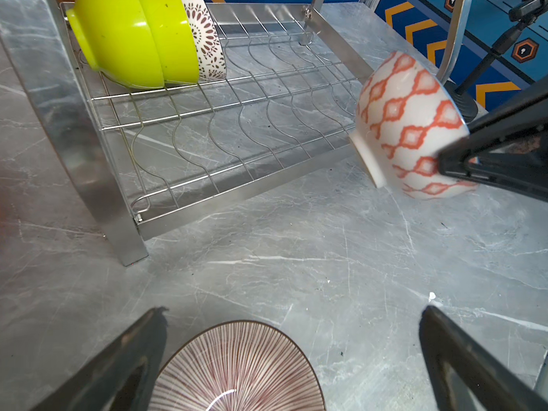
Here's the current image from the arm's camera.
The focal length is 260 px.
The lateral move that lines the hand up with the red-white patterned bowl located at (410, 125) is 7.3 cm to the right.
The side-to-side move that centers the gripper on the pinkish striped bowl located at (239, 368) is 4.1 cm to the left.
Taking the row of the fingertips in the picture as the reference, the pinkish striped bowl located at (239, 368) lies below it.
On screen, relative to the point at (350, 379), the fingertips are higher.
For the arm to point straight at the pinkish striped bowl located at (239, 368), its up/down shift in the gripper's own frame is 12.4 cm down.
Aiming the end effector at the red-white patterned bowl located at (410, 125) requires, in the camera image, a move up.
